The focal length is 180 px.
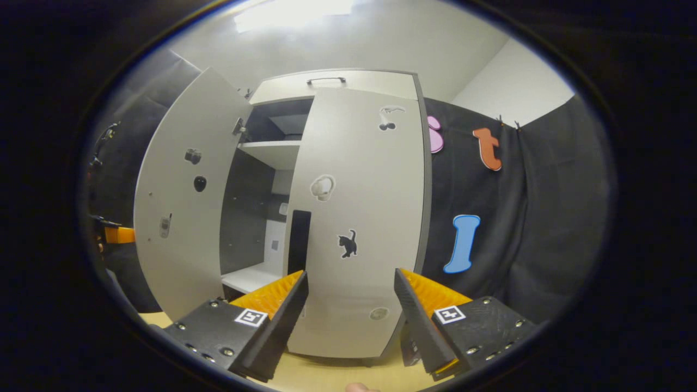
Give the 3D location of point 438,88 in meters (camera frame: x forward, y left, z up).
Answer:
(1.379, -0.981, 1.398)

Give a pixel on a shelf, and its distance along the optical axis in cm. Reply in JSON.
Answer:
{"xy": [275, 152], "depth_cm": 49.4}

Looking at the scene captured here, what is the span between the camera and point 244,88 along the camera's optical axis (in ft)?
2.387

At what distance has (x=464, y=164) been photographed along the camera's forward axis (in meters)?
0.705

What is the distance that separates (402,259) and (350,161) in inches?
9.18

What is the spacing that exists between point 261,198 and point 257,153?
205 mm

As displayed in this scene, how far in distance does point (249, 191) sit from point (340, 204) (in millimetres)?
400

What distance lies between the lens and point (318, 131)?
1.061 feet

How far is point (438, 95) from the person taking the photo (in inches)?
58.92

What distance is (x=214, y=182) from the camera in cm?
35.3

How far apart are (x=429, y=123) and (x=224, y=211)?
0.948 m

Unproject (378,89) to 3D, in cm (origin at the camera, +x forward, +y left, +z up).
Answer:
(38.4, -8.0, 34.0)

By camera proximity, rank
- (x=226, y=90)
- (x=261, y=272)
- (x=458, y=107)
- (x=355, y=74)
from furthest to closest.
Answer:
(x=458, y=107) > (x=261, y=272) > (x=355, y=74) > (x=226, y=90)

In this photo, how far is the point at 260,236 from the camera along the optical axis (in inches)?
24.64

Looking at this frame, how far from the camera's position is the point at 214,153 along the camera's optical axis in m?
0.333

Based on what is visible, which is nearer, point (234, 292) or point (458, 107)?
point (234, 292)

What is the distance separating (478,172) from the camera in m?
0.693

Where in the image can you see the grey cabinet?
[348,87]

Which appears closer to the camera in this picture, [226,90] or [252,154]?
[226,90]
